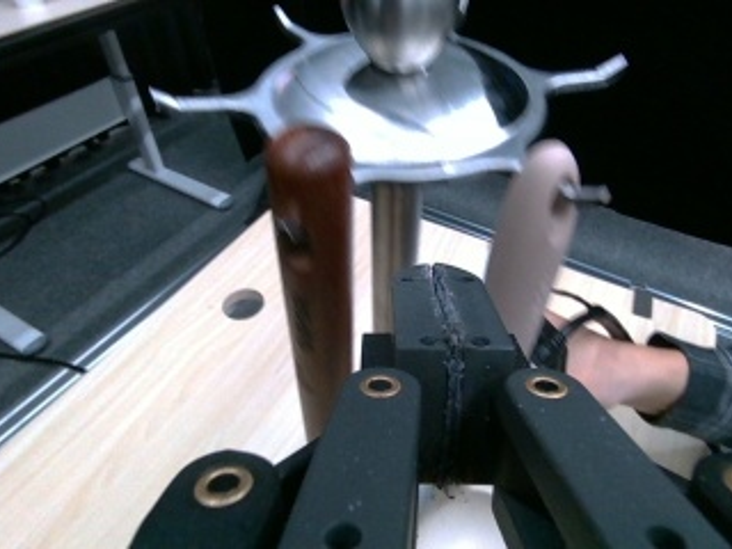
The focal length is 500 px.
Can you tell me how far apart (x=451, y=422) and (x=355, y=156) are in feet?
0.244

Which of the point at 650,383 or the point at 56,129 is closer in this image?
the point at 650,383

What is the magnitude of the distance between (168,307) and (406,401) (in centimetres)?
59.6

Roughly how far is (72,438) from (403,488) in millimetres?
546

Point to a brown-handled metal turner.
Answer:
(312, 264)

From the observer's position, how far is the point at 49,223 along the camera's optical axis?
1.788 metres

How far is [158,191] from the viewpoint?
1.911 metres

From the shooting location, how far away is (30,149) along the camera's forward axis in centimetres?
159.2

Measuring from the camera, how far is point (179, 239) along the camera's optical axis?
1.714 meters

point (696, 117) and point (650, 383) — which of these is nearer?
point (650, 383)

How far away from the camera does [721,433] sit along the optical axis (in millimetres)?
345

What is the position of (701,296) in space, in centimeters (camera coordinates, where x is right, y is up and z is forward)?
(102.2, -6.6, 145.8)

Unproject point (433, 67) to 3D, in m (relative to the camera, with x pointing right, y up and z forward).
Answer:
(0.019, 0.059, 0.140)

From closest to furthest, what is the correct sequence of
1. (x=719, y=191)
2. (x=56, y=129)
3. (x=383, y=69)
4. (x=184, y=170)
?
1. (x=383, y=69)
2. (x=719, y=191)
3. (x=56, y=129)
4. (x=184, y=170)

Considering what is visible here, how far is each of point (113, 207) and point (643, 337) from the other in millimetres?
1815

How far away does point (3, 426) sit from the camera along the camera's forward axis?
4.060ft

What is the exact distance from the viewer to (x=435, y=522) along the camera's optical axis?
427 mm

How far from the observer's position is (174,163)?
2.045 meters
